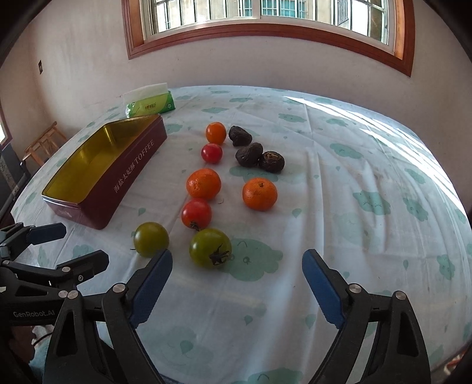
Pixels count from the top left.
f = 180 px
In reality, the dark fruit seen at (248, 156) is 37 mm wide.
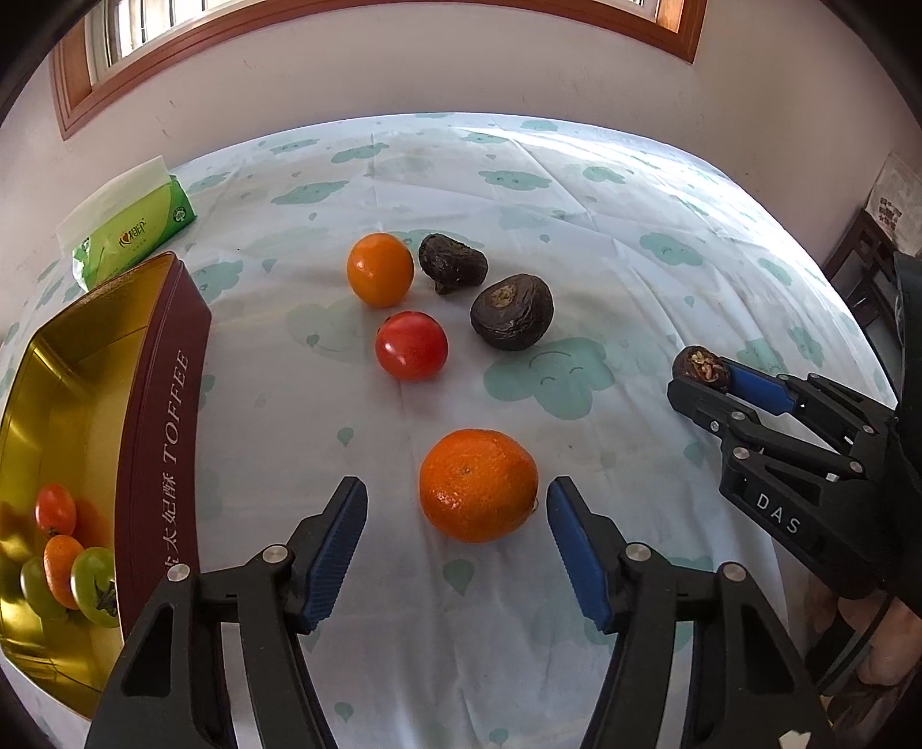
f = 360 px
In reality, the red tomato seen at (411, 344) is 31 mm wide.
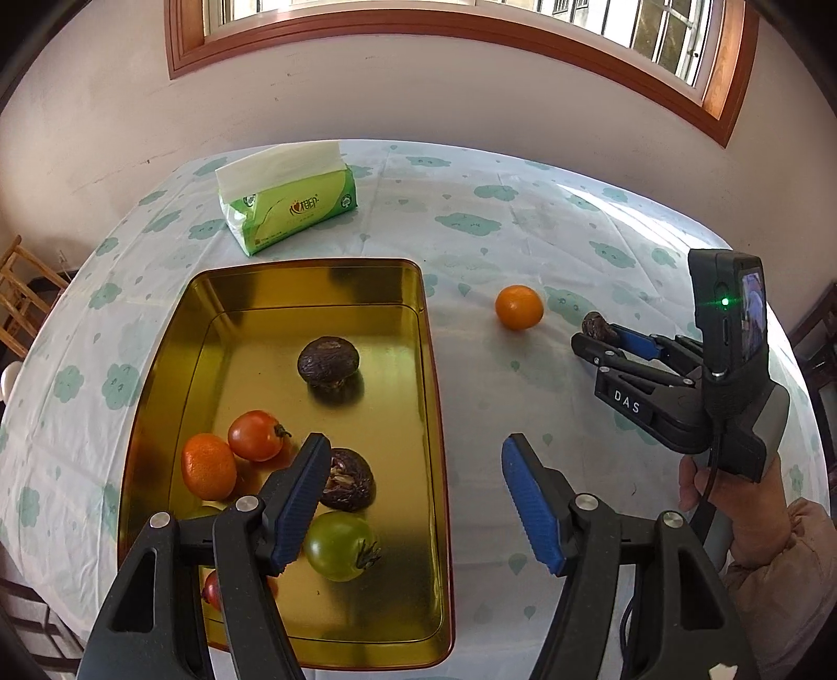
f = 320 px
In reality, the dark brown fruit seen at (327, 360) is 37 mm wide.
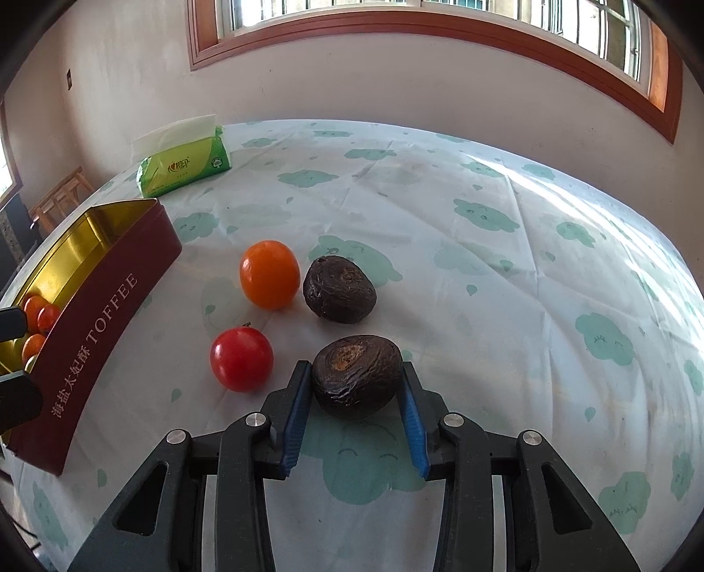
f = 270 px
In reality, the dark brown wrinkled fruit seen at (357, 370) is 36 mm wide.
